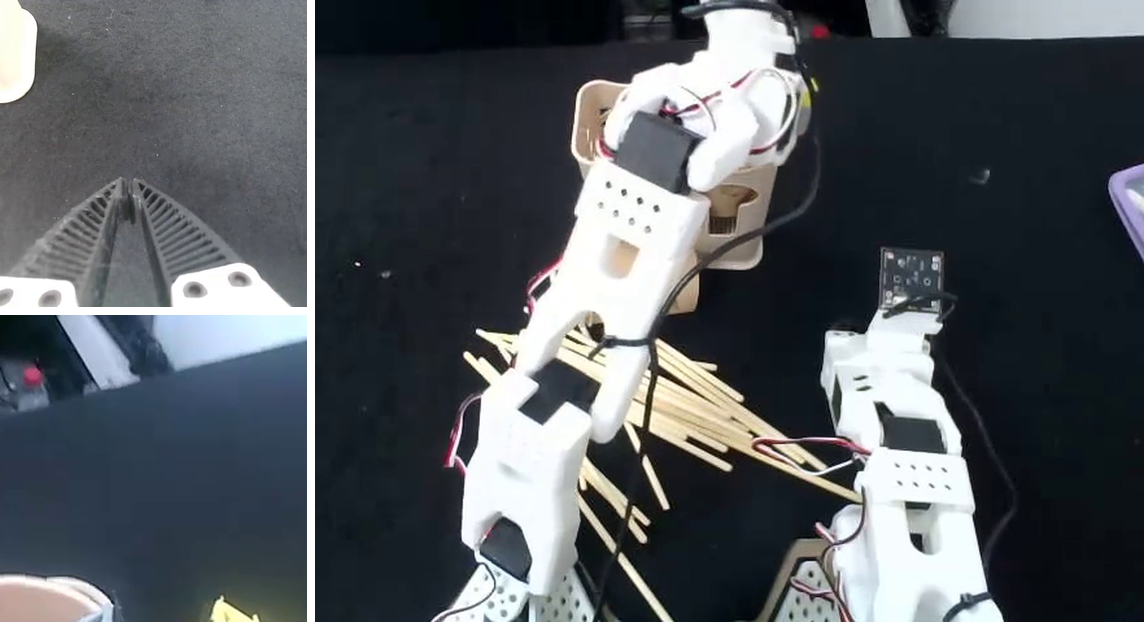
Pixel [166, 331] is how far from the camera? 1023 mm
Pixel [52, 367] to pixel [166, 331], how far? 266 mm
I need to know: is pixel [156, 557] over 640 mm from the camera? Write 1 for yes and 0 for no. 0
